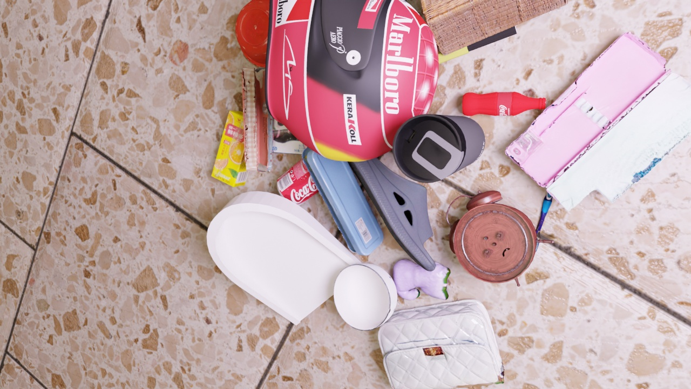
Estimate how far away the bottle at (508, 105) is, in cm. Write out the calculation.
Endpoints: (461, 104), (545, 103)
Physical size ≈ 12.8 cm
Size in pixels = √((545 - 461)² + (104 - 103)²) = 84 px
Focal length ≈ 500 px
Distance from the camera = focal length × physical size / size in pixels = 500 × 12.8 / 84 = 76.2 cm
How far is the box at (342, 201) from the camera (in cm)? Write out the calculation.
Endpoints: (310, 149), (365, 255)
Physical size ≈ 20.2 cm
Size in pixels = √((365 - 310)² + (255 - 149)²) = 119 px
Distance from the camera = focal length × physical size / size in pixels = 500 × 20.2 / 119 = 84.9 cm
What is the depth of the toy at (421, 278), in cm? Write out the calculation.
Endpoints: (392, 275), (449, 275)
Physical size ≈ 9.7 cm
Size in pixels = 449 - 392 = 57 px
Distance from the camera = focal length × physical size / size in pixels = 500 × 9.7 / 57 = 85.1 cm
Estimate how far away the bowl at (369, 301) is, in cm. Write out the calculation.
Endpoints: (364, 263), (364, 330)
Physical size ≈ 11.6 cm
Size in pixels = 330 - 263 = 67 px
Distance from the camera = focal length × physical size / size in pixels = 500 × 11.6 / 67 = 86.6 cm
